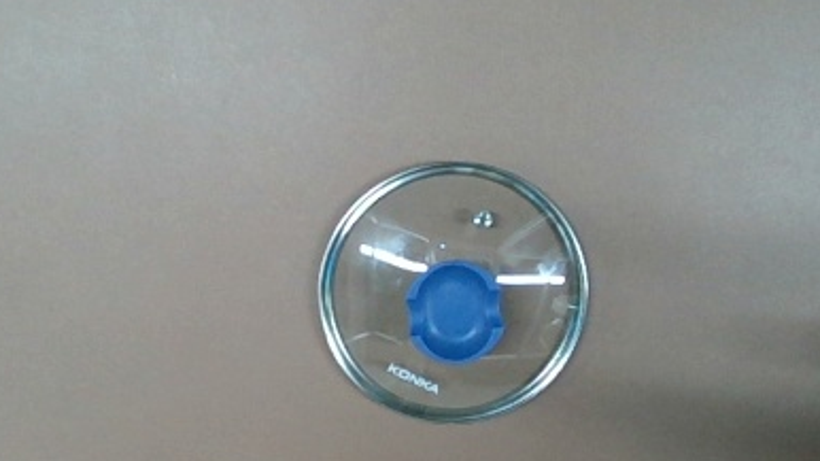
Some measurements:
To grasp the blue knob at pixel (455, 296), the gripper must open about 51 mm.
